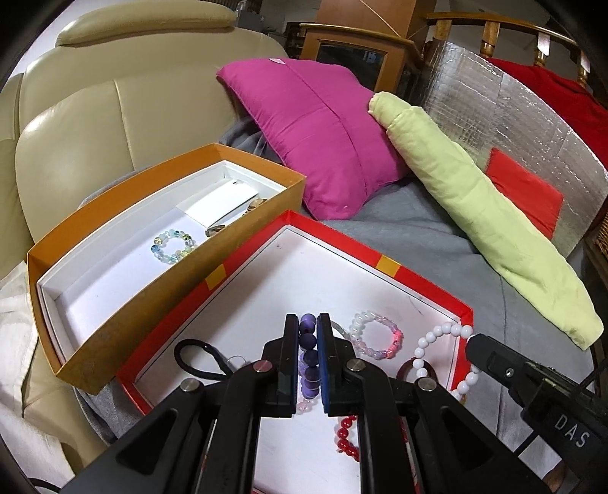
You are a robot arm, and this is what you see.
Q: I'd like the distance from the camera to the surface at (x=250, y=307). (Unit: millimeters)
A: around 221 mm
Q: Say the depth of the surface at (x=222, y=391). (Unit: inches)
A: around 2.8 in
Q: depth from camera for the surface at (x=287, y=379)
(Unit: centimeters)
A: around 7.5 cm
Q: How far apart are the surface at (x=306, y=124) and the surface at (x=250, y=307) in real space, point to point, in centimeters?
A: around 28.9 cm
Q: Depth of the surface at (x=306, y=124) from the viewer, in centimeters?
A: around 32.6 cm
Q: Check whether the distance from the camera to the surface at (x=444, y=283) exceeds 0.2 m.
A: yes
